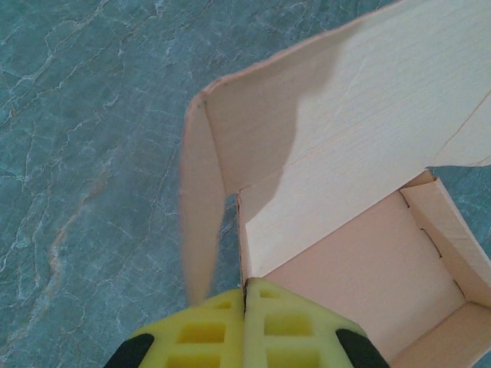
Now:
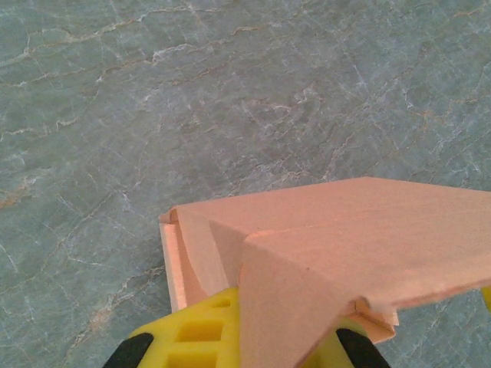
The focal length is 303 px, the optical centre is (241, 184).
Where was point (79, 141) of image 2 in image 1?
[129, 114]
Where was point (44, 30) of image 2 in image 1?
[54, 28]
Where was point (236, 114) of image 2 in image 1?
[255, 31]
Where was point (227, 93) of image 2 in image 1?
[238, 14]
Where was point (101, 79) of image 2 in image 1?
[121, 51]
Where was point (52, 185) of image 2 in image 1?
[125, 160]
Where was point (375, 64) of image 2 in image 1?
out of view
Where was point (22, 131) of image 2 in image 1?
[81, 124]
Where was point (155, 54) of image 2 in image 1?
[156, 5]
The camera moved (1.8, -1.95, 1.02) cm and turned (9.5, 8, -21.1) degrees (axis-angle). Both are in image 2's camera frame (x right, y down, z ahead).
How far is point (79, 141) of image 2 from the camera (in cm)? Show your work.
Same point in image 1: (129, 114)
Lens distortion: small
Without the rotation = (129, 114) rotated by (-9.5, -8, 21.1) degrees = (109, 118)
Shift in x = 109 - 79 = 30 px
Pixels from centre = 109 - 241 = -132 px
Depth = (focal length · move right - pixels from centre · move ahead) / shift = (303 · 1.8 - (-132) · 1.02) / 30 = (545.4 - (-134.64)) / 30 = 680.04 / 30 = 22.7 cm
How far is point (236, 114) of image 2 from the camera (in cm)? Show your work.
Same point in image 1: (255, 31)
Lens distortion: small
Without the rotation = (255, 31) rotated by (-9.5, -8, 21.1) degrees = (256, 96)
Shift in x = 256 - 236 = 20 px
Pixels from centre = 256 - 241 = 15 px
Depth = (focal length · move right - pixels from centre · move ahead) / shift = (303 · 1.8 - 15 · 1.02) / 20 = (545.4 - 15.3) / 20 = 530.1 / 20 = 26.5 cm
